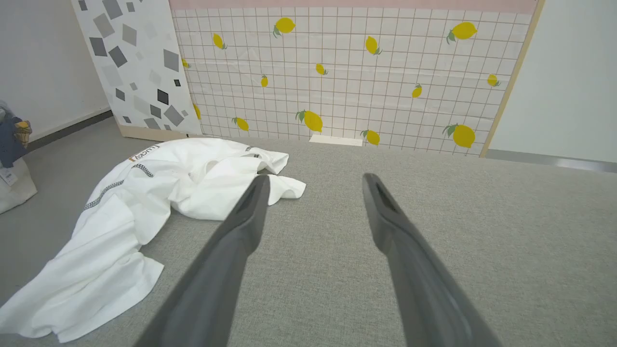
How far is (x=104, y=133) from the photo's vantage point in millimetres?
1406

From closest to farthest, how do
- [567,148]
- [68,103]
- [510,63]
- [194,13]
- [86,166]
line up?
1. [510,63]
2. [194,13]
3. [567,148]
4. [86,166]
5. [68,103]

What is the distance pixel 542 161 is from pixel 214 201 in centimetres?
139.9

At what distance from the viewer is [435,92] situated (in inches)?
33.33

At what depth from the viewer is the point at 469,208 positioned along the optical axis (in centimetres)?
31.6

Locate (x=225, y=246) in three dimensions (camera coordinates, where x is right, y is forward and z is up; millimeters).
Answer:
(-24, 71, -25)

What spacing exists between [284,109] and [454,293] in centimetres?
101.7

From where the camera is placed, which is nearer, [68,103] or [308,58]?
[308,58]

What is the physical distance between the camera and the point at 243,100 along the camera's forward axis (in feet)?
3.44

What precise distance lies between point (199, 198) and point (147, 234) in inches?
2.65

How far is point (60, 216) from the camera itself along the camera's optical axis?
0.84 meters

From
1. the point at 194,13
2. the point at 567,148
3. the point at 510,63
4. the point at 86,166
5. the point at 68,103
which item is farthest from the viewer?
the point at 68,103

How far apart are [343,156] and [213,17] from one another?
82.0 centimetres

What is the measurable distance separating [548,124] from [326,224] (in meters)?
1.21

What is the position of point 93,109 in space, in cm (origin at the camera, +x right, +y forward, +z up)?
(-138.9, 148.9, 36.3)

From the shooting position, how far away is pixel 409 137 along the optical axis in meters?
0.96

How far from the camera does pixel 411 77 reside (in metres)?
0.84

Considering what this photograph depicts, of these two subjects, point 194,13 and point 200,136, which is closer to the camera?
point 194,13

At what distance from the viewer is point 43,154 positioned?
120.1 cm

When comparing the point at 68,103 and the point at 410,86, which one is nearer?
the point at 410,86

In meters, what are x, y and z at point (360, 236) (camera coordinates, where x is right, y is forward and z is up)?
(0.065, 0.281, -0.085)

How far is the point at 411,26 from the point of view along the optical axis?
0.76m

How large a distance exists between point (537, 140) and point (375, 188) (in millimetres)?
1330
